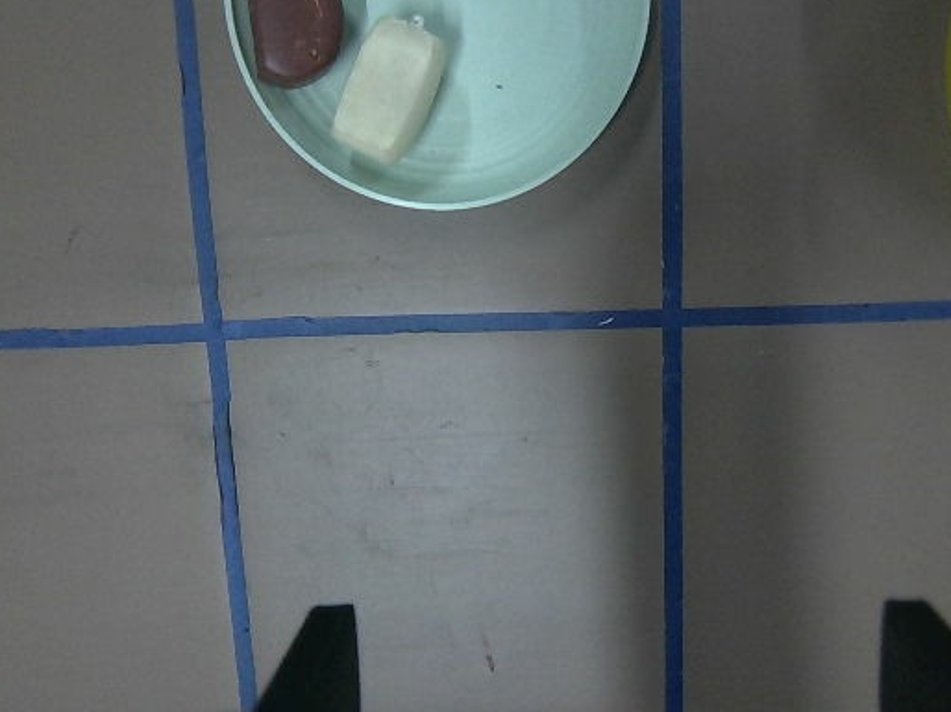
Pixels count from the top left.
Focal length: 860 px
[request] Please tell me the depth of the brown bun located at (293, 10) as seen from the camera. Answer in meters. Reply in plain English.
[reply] The brown bun located at (293, 10) sits about 0.387 metres away.
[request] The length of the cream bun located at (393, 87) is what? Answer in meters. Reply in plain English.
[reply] 0.071 metres or so.
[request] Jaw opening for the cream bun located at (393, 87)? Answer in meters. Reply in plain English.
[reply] 0.039 metres wide.
